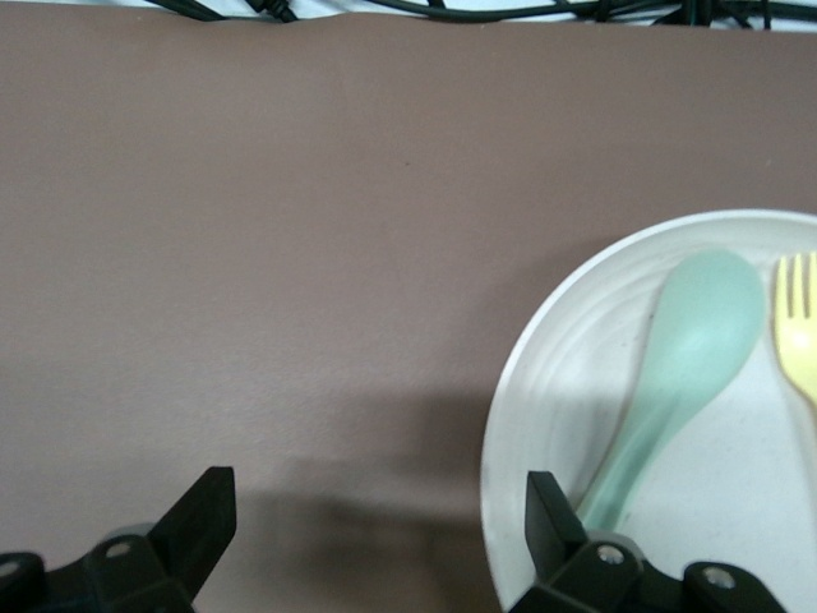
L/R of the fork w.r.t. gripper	right
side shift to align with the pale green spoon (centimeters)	right: 12
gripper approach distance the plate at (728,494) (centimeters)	2
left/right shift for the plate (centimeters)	right: 13
